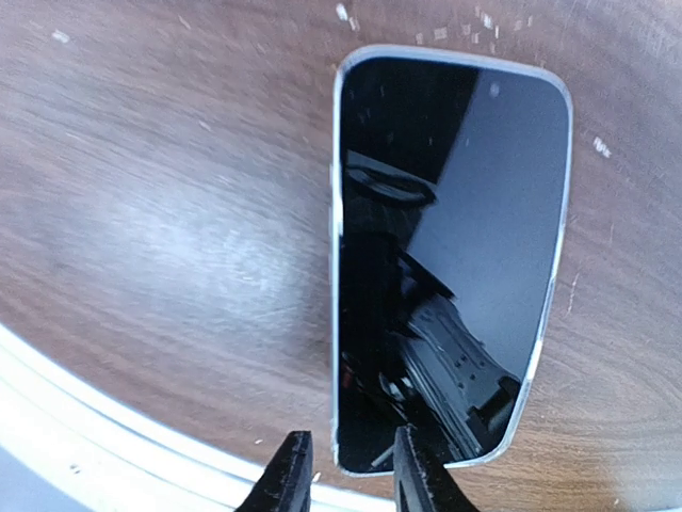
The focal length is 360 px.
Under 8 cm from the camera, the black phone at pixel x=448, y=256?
No
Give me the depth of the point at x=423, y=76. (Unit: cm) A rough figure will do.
About 10 cm
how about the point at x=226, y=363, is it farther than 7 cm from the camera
Yes
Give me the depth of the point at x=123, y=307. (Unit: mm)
About 129 mm
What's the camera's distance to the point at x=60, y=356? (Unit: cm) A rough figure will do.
About 14 cm
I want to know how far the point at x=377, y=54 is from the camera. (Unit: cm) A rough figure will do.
About 10 cm
